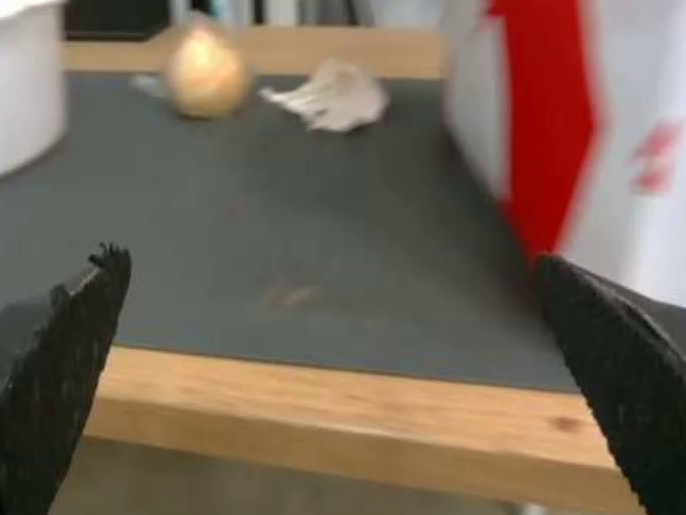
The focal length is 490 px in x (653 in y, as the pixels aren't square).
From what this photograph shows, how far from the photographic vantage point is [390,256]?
1.027 ft

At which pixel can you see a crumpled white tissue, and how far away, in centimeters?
[334, 95], 47.9 centimeters

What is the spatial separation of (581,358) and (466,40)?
20.5 centimetres

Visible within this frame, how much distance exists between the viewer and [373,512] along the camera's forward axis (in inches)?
46.66

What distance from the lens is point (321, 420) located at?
223 mm

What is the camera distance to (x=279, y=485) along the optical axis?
1207 mm

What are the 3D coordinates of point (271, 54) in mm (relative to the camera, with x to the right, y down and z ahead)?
(-100, -211, 667)

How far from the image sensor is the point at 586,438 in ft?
0.743

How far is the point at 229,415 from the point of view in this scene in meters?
0.225

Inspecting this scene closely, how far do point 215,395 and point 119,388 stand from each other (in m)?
0.048

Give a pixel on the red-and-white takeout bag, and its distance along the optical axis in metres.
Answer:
(613, 76), 0.203 metres

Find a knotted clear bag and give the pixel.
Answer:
(206,78)

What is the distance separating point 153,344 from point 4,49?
0.734 feet

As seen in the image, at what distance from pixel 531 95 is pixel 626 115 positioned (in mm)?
45

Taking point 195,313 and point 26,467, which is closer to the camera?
point 26,467

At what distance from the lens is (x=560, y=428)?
22.9 cm

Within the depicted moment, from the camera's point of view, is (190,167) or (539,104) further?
(190,167)

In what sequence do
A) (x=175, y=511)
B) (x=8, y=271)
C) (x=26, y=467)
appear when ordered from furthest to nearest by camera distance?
(x=175, y=511) → (x=8, y=271) → (x=26, y=467)

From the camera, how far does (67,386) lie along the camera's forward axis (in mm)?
88

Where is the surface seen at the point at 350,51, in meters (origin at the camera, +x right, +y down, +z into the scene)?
(0.009, -0.214, 0.679)
